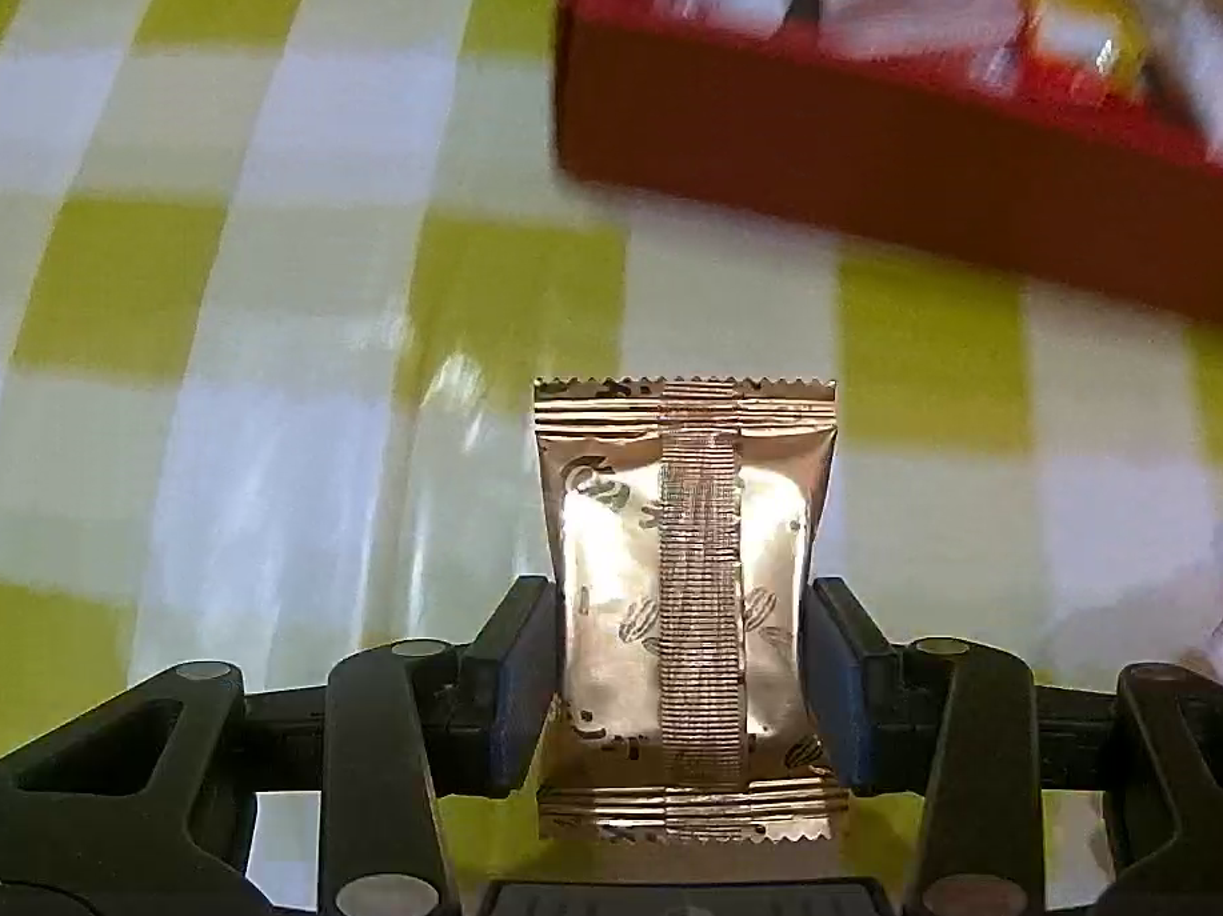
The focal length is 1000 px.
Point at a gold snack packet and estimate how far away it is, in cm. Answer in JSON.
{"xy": [678, 488], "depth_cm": 15.7}
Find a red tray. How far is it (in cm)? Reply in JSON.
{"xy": [1107, 199], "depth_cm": 23.2}
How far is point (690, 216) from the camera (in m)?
0.268
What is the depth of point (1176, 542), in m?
0.246
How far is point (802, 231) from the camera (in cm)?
27.0
